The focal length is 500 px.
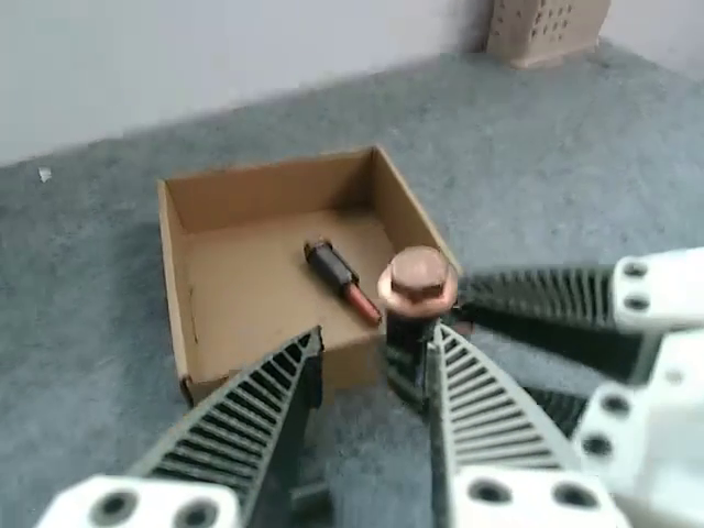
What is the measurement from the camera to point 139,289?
1.048 ft

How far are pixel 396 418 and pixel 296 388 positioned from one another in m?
0.169

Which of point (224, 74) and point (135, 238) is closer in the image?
point (135, 238)

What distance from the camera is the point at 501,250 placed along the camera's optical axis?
35.8cm

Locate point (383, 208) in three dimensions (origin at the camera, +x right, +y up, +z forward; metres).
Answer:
(0.023, 0.040, 0.361)

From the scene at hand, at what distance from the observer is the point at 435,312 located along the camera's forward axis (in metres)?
0.131

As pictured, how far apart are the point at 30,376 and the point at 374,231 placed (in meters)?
0.230

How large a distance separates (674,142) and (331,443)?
17.19 inches

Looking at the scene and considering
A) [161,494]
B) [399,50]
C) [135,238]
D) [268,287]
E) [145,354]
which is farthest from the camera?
[399,50]

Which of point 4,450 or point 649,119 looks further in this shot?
point 649,119

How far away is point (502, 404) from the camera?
94mm

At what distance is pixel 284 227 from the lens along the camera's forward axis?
14.28 inches

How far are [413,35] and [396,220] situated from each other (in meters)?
0.317

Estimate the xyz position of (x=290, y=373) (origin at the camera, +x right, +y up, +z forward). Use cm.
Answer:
(-1.4, -2.5, 11.5)

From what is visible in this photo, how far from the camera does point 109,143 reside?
43.2 cm

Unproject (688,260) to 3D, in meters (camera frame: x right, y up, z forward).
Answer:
(0.080, 0.001, 0.119)

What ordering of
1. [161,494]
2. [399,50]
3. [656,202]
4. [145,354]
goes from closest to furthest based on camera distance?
[161,494] → [145,354] → [656,202] → [399,50]

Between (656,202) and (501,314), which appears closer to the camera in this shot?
(501,314)

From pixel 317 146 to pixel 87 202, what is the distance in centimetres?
19.0

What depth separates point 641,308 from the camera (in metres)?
0.119

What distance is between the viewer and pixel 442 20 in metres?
0.570

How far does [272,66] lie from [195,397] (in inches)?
14.17

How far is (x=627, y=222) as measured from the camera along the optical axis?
38.4 cm
